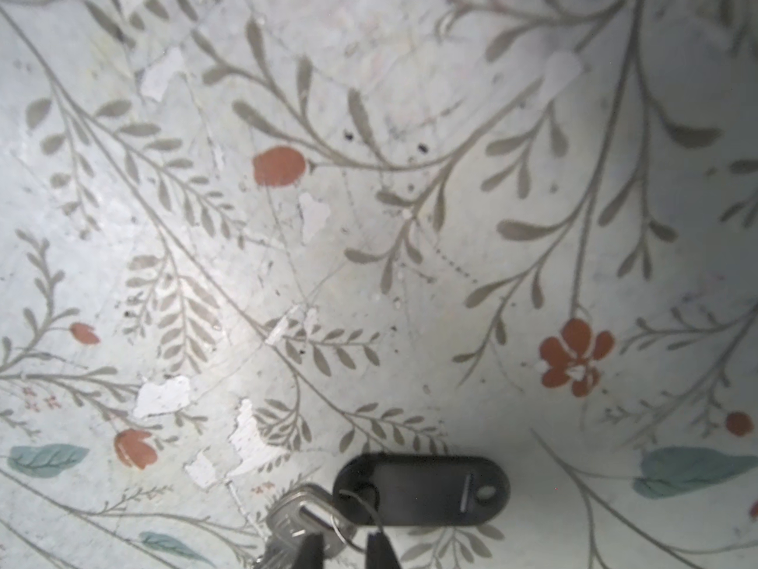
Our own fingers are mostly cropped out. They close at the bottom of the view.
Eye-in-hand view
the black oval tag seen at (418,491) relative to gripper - right 2 centimeters / up 0 centimeters / forward 2 centimeters
